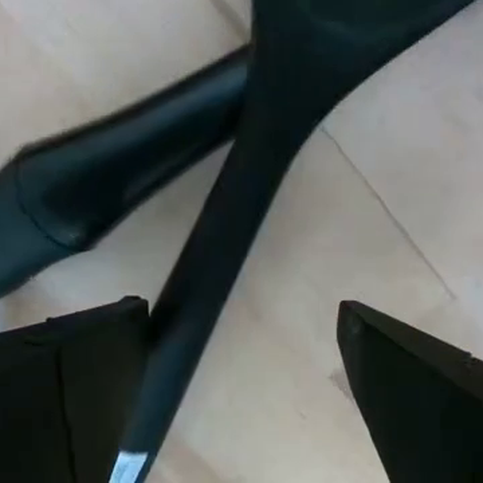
<question>With only leftward moves allowed in the camera's view, which of the black utensil near (325, 40) or the black handle near (40, 209) should be moved to close the gap between them?</question>
<answer>The black utensil.</answer>
<question>From the camera's view, does putting your hand on the left side of the black handle near (40, 209) and pushing move the black handle near (40, 209) toward the black utensil near (325, 40)?</question>
<answer>Yes.</answer>
<question>Sorting the black utensil near (325, 40) and the black handle near (40, 209) by pixel row counted from the top, smallest first, which ends up first in the list: the black utensil near (325, 40) or the black handle near (40, 209)?</question>
<answer>The black utensil.</answer>
